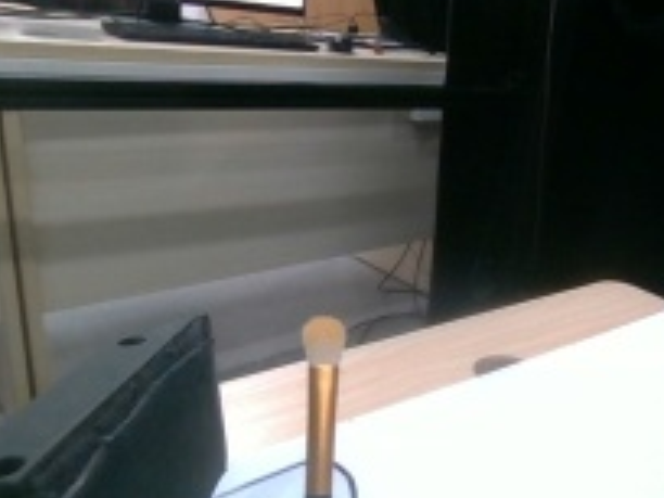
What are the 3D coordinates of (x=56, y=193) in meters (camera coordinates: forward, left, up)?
(1.420, 0.490, 0.097)

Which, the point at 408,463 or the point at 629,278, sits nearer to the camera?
the point at 408,463

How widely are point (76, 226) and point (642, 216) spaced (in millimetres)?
1125

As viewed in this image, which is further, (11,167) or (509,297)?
(509,297)

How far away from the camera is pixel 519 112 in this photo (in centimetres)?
145.4

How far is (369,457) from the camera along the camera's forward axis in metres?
0.364

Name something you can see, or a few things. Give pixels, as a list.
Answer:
- desk [102, 60]

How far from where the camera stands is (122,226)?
1510mm

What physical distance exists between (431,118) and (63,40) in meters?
0.913

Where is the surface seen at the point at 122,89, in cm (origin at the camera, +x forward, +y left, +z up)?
(100.4, 26.4, 20.6)

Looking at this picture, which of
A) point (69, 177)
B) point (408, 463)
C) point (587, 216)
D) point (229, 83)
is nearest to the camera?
point (408, 463)

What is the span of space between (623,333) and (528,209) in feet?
3.357

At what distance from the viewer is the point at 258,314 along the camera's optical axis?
2.006 metres

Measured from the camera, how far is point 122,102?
1.008m

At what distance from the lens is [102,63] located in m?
1.342

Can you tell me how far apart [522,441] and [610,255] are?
1.220 meters

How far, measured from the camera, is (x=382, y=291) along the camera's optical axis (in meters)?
2.203

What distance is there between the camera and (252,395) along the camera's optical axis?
453 millimetres
